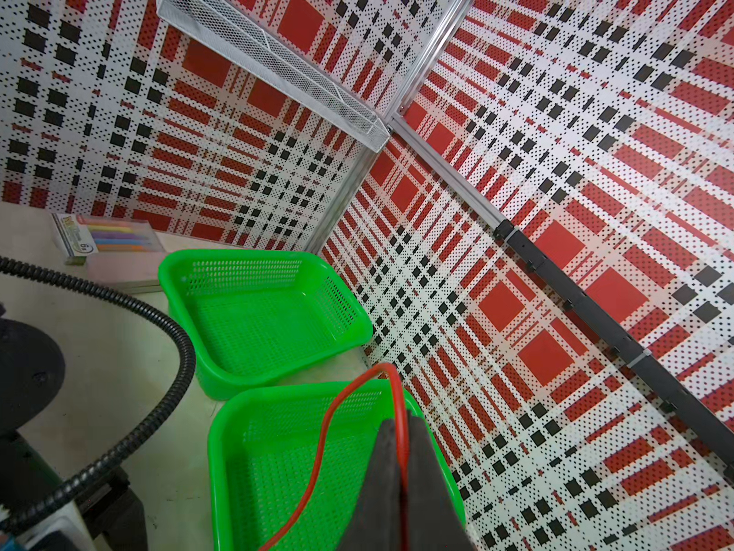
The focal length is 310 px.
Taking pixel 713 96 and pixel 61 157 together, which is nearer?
pixel 713 96

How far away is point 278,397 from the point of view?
47.2 centimetres

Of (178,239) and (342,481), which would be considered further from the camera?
(178,239)

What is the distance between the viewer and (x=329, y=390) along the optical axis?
0.528m

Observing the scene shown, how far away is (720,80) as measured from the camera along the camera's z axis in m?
0.373

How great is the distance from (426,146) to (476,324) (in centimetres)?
39.4

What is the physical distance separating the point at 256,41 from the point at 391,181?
0.395 m

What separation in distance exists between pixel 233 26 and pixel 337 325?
0.577m

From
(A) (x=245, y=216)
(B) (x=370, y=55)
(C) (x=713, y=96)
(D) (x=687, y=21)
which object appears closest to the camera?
(C) (x=713, y=96)

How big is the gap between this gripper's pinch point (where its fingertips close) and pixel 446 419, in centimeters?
63.5

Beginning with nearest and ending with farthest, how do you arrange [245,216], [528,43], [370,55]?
[528,43] → [370,55] → [245,216]

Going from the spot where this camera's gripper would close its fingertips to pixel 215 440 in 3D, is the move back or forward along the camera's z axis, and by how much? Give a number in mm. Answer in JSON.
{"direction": "forward", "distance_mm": 287}

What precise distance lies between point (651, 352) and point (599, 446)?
6.27 inches

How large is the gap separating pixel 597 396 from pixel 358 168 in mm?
736

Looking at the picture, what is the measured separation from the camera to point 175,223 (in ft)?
2.570

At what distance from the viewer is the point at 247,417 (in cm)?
45.3

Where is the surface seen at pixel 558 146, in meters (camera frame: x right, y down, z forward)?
(0.348, -0.218, 0.522)

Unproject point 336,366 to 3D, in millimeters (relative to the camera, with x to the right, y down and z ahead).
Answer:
(-65, 194, 721)

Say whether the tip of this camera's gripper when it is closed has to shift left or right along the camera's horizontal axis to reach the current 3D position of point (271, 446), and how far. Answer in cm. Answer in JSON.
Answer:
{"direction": "left", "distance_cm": 15.8}

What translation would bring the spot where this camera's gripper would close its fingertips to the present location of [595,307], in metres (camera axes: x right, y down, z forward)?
(0.336, -0.004, 0.337)

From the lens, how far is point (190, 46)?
0.571m

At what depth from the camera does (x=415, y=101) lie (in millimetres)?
783

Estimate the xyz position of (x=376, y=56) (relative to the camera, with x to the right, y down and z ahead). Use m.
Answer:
(0.026, -0.473, 0.708)

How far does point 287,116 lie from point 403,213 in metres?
0.340

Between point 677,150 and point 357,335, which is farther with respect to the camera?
point 357,335

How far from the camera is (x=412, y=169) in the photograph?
0.768m

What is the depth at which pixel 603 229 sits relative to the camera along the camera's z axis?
1.510 ft
